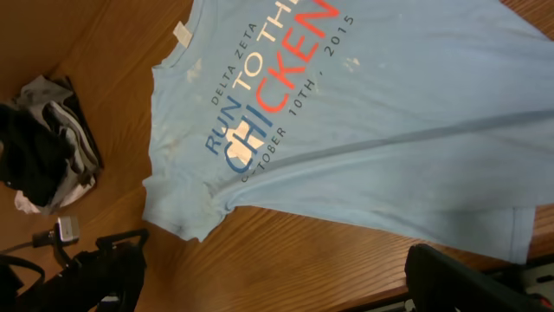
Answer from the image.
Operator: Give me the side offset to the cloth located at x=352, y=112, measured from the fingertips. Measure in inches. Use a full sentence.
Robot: The side offset from the fingertips to the cloth located at x=352, y=112 works out to 4.3in to the right.
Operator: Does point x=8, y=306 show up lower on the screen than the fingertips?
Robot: Yes.
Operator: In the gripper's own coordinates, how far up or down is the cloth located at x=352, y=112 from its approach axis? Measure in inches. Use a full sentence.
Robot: In the gripper's own frame, the vertical correction needed to align with the cloth located at x=352, y=112 is 1.6in down.
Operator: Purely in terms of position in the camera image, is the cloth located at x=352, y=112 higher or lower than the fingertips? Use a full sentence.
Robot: In the camera image, the cloth located at x=352, y=112 appears higher than the fingertips.
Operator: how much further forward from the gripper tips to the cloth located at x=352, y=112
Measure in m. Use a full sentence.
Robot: Along where the gripper points, the separation between its tips and the cloth located at x=352, y=112 is 0.319m.
